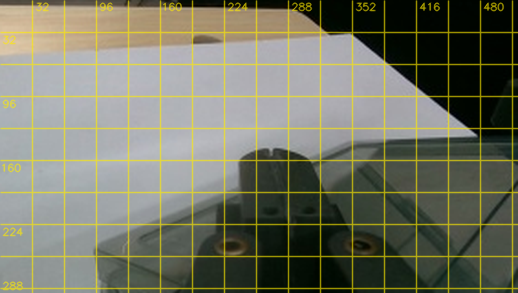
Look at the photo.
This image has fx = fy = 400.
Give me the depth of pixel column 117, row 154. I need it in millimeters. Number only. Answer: 248
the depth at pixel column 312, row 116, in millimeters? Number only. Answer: 382
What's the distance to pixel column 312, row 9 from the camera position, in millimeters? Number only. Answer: 1186
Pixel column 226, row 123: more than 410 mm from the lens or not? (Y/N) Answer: N
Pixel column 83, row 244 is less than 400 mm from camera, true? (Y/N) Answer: Y
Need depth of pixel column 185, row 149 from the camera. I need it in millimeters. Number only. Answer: 279
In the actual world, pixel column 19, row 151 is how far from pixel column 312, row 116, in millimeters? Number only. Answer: 251
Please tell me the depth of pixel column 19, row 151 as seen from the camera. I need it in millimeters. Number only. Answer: 218
